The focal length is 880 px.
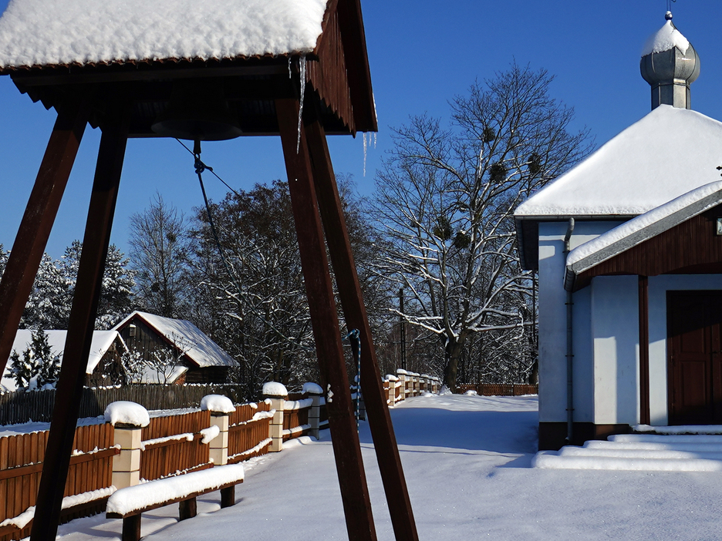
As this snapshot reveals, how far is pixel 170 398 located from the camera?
3367 centimetres

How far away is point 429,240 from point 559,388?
21.2 metres

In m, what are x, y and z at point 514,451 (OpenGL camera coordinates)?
(2.47, -2.91, -13.94)

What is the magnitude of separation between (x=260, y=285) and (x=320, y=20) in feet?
102

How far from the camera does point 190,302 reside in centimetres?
5545

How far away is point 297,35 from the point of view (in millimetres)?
3965

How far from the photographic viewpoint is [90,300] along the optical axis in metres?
4.91

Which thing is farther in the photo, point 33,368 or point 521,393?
point 521,393

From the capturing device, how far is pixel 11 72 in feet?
14.3

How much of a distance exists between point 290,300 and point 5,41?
98.3 ft

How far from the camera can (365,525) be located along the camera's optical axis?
3.88m

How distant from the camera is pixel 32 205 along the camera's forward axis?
4420 mm

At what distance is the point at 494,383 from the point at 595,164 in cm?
3038

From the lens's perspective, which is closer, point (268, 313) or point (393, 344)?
point (268, 313)

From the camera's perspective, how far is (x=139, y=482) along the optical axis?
9.20 m

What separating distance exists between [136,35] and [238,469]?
5975mm

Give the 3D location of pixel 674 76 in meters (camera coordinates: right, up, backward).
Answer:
(6.95, 4.32, -18.88)

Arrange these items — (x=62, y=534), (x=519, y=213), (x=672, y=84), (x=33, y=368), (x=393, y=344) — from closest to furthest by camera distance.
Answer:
(x=62, y=534) → (x=519, y=213) → (x=672, y=84) → (x=33, y=368) → (x=393, y=344)

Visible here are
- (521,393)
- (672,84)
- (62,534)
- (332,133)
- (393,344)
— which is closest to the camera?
(332,133)

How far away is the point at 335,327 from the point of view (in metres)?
4.05

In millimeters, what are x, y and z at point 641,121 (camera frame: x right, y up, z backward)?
(5792, 3091, -17656)

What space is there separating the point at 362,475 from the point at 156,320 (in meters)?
36.4

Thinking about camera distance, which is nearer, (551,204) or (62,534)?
(62,534)
